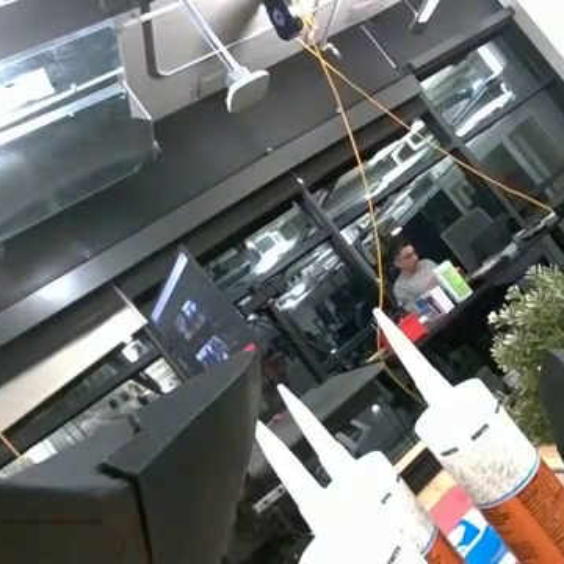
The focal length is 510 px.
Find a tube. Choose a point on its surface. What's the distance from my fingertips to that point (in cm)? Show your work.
Where the fingertips would meet: pixel (407, 371), depth: about 10.9 cm
Tube: pixel (475, 441), depth: about 28.0 cm
Forward = object depth - fingertip depth = 28.0 - 10.9 = 17.1 cm
Right of the fingertips: about 5.4 cm
Down from the fingertips: about 6.8 cm
Distance = sqrt(forward^2 + right^2 + down^2) = sqrt(17.1^2 + 5.4^2 + 6.8^2) = 19.2 cm
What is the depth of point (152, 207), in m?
3.397
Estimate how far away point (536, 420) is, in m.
0.414
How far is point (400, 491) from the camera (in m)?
0.301
